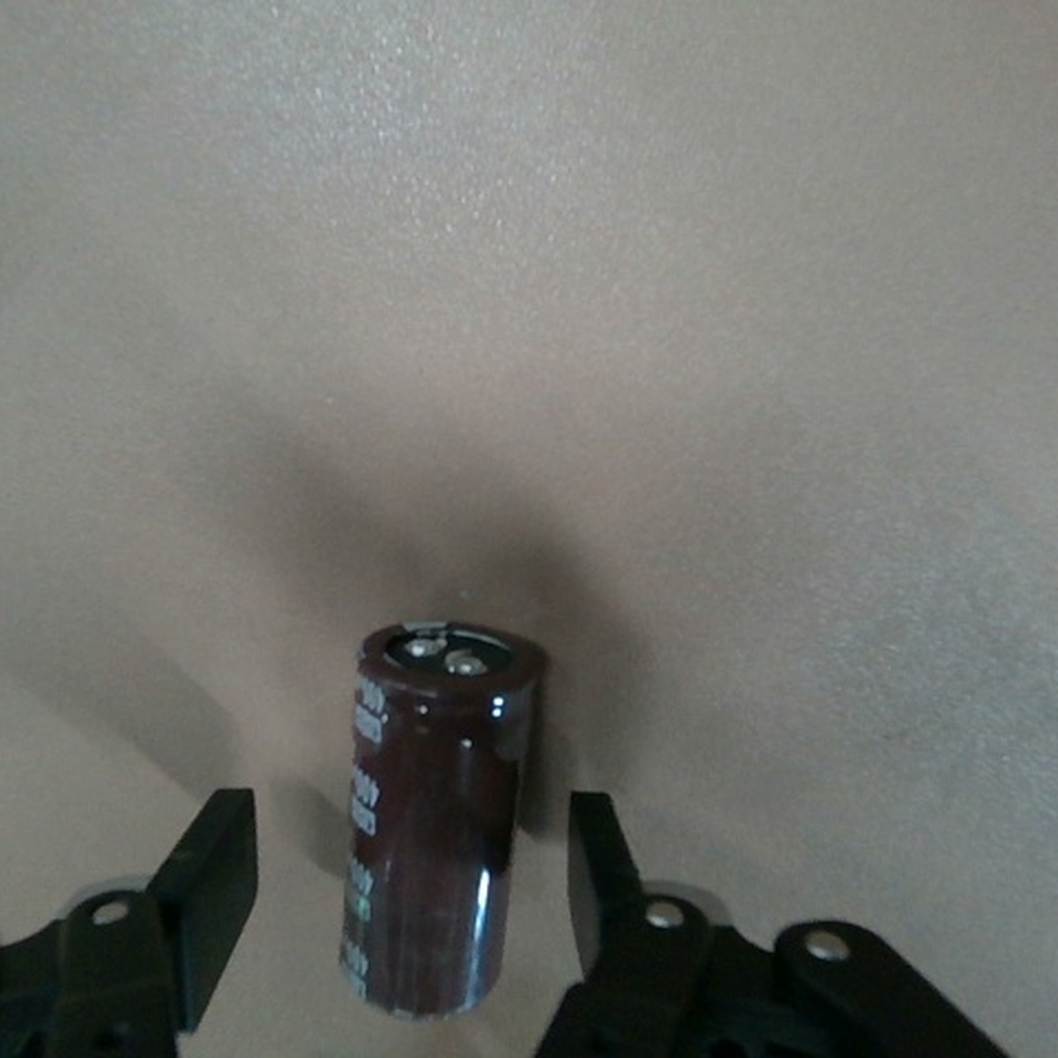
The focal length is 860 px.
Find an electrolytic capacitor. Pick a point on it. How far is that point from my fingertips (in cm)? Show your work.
Where the fingertips would meet: pixel (409, 861), depth ≈ 16.4 cm
Electrolytic capacitor: pixel (435, 838), depth ≈ 13.9 cm
Forward = object depth - fingertip depth = 13.9 - 16.4 = -2.5 cm
Right of the fingertips ≈ 0.6 cm
Down from the fingertips ≈ -1.3 cm
Total distance = √(forward² + right² + down²) = √((-2.5)² + 0.6² + (-1.3)²) = 2.9 cm
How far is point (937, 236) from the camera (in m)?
0.131
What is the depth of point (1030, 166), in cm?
12.7
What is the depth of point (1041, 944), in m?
0.157
